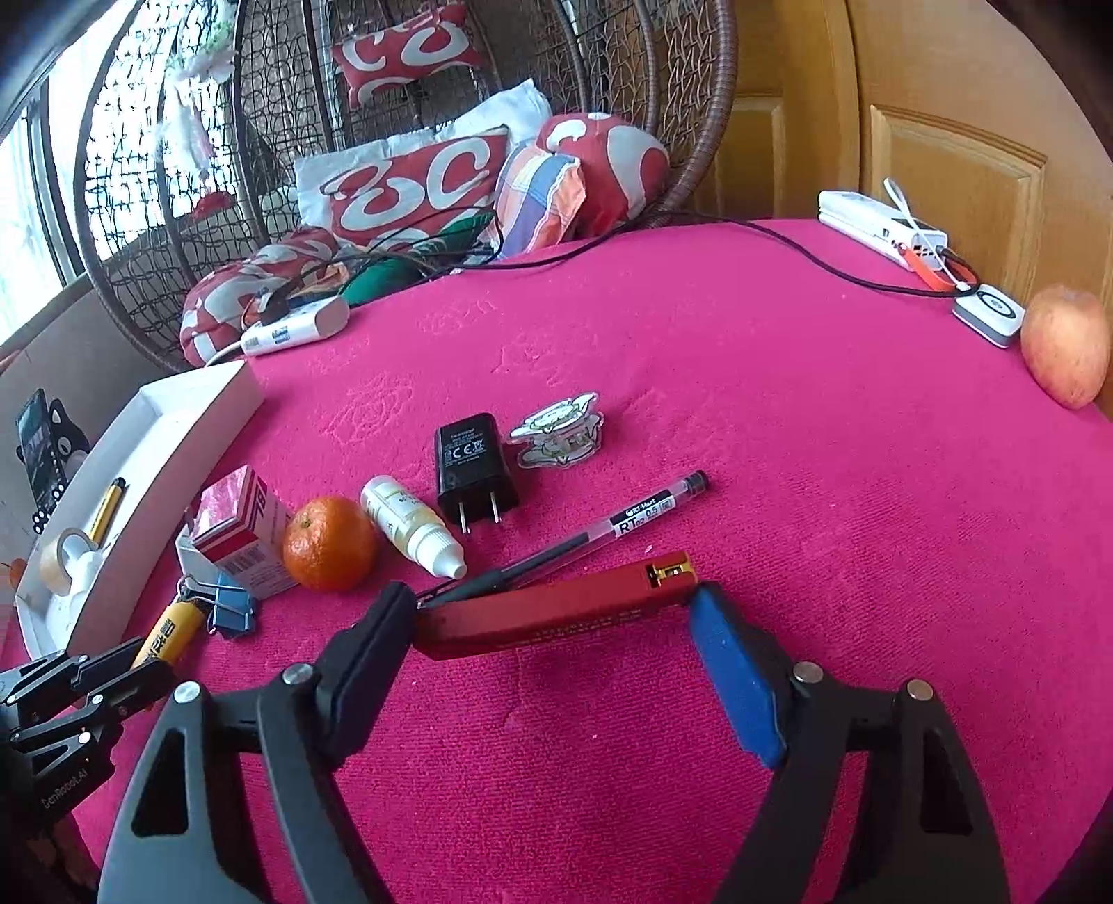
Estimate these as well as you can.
Horizontal direction for moving the charger plug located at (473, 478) to the box located at (241, 522)? (left/right)
(1) left
(2) right
(1) left
which way does the white bottle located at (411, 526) need to move to get to the box located at (241, 522)? left or right?
(1) right
(2) left
(2) left
Considering only width, is the charger plug too wide to pass between fingers opened to 6cm?
(1) No
(2) Yes
(1) No
